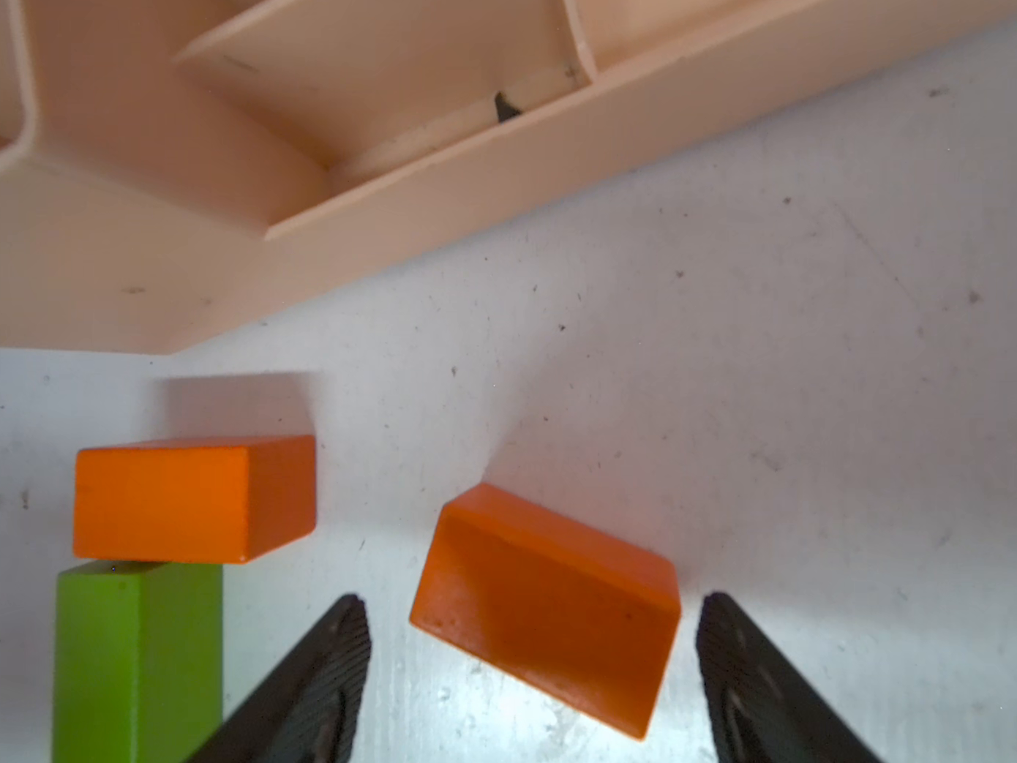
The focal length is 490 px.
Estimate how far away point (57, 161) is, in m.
0.077
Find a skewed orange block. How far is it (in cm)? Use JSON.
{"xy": [550, 599], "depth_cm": 11.6}
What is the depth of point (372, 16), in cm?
10.4
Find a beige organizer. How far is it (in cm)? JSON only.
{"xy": [179, 120], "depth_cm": 10.0}
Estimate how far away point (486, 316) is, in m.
0.155
